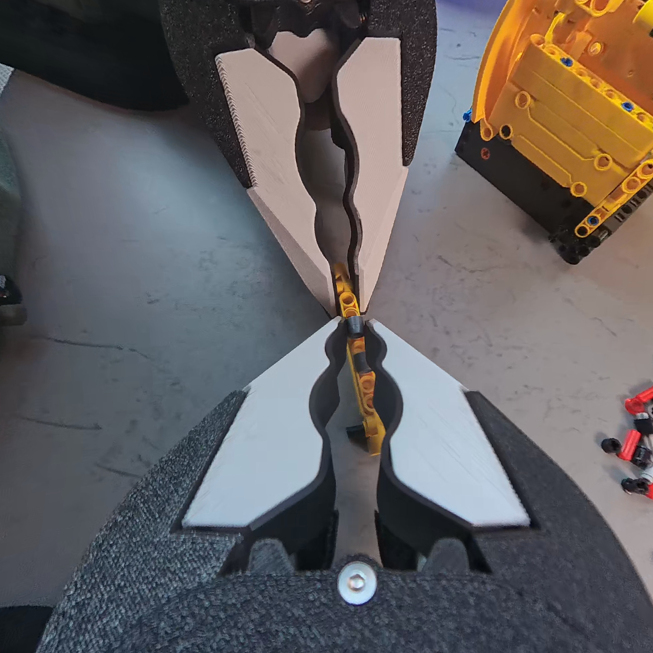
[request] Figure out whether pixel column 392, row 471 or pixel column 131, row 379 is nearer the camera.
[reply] pixel column 392, row 471
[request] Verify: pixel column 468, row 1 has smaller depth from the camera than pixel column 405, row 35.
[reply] No.
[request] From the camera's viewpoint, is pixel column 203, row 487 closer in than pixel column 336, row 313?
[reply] Yes.
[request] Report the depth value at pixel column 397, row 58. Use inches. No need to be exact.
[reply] 5
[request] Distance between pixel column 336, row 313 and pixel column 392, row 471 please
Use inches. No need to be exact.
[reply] 4
